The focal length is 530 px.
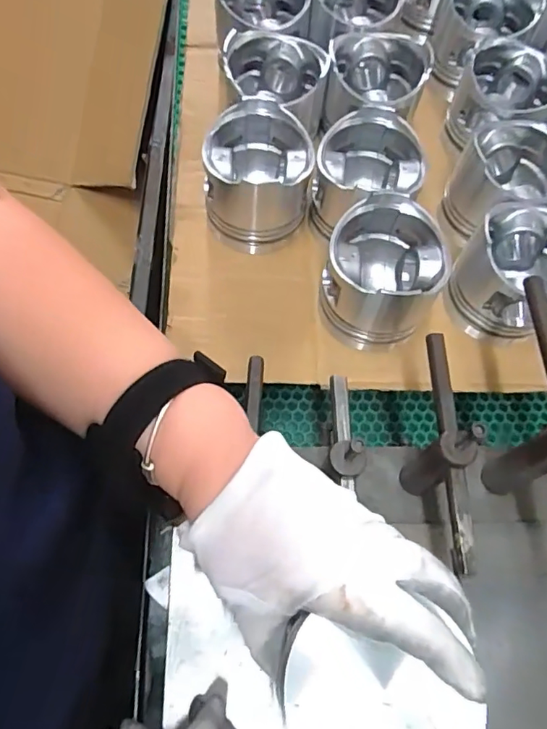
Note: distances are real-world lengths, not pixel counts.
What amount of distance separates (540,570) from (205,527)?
0.785 ft

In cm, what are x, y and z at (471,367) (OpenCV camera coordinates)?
(16.4, 0.3, 43.8)

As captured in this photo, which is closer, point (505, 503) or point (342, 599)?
point (342, 599)

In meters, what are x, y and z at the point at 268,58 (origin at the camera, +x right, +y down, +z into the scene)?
(-0.004, -0.288, 0.498)

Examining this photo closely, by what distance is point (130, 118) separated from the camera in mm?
1762

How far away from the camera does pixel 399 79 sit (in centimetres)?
52.0

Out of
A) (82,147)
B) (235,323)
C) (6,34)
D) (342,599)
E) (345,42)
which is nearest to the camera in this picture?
(342,599)

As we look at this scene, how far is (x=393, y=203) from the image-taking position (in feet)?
1.33

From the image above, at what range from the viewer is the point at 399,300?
406 mm

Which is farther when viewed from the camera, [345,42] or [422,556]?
[345,42]

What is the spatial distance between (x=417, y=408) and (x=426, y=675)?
1.032 ft

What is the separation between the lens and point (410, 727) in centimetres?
23.0

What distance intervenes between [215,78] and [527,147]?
1.078 feet

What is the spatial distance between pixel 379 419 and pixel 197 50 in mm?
444

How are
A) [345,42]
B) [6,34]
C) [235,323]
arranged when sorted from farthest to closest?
[6,34], [345,42], [235,323]

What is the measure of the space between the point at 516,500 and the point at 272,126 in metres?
0.36

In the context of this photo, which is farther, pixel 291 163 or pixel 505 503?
pixel 291 163

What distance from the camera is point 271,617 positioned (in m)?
0.25

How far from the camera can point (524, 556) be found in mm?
352

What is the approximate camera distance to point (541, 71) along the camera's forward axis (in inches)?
19.75

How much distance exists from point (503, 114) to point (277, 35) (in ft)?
0.72

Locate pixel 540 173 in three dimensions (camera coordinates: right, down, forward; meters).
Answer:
(0.241, -0.173, 0.478)

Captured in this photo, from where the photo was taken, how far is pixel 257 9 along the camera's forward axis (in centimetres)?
54.9
